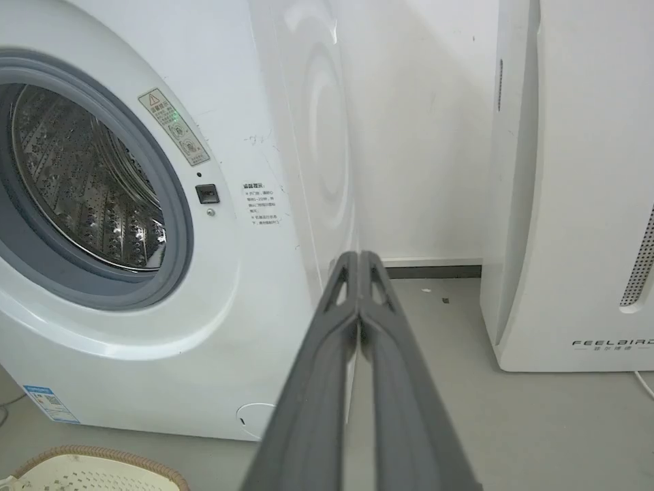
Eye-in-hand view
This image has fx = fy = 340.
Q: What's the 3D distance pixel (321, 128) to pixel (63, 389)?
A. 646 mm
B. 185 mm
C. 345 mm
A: A
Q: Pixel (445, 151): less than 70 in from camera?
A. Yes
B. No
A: A
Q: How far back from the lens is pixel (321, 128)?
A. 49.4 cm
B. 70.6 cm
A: A
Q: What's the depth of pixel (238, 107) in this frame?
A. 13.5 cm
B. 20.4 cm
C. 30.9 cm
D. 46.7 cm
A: C
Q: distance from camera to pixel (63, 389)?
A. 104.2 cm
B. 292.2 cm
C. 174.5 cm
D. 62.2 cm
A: D
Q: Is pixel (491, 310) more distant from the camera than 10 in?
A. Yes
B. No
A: A
